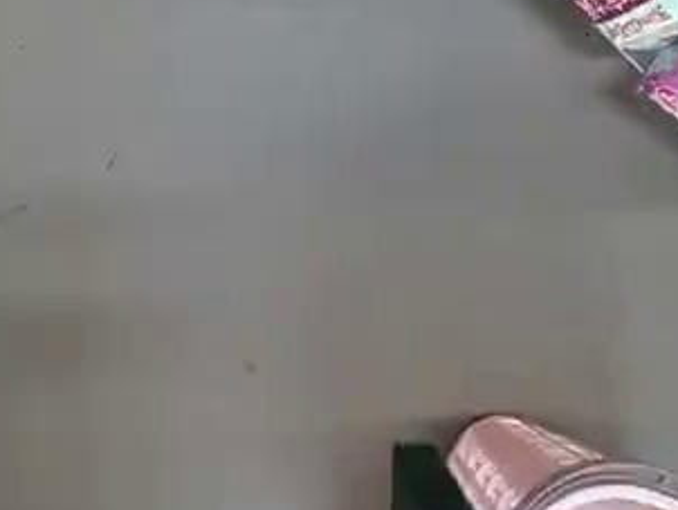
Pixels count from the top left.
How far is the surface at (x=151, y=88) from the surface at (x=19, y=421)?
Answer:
I'd say 25.7cm.
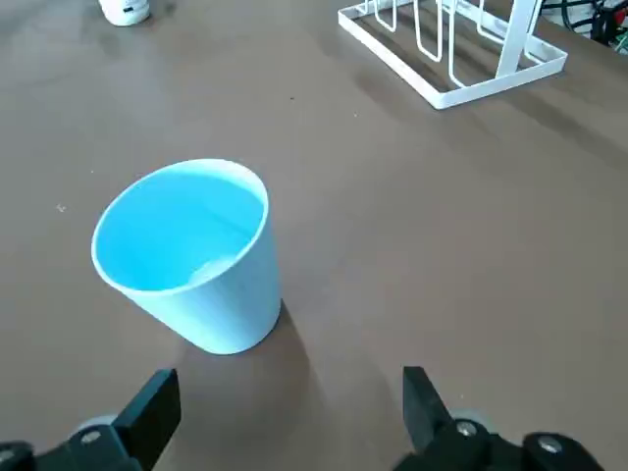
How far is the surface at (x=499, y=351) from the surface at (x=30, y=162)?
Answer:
I'd say 41.5cm.
